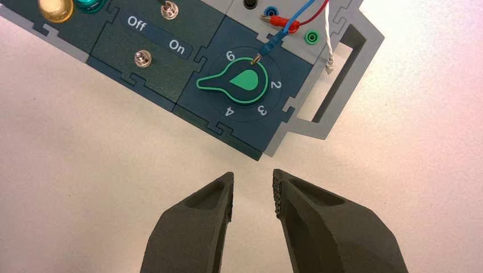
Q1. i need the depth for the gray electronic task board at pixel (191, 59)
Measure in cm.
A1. The gray electronic task board at pixel (191, 59) has a depth from the camera of 23.8 cm.

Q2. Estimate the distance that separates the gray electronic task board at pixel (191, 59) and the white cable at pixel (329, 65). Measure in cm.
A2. As the crow flies, the gray electronic task board at pixel (191, 59) to the white cable at pixel (329, 65) is 13.5 cm.

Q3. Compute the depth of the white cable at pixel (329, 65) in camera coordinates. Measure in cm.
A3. From where the picture was taken, the white cable at pixel (329, 65) is about 23.5 cm away.

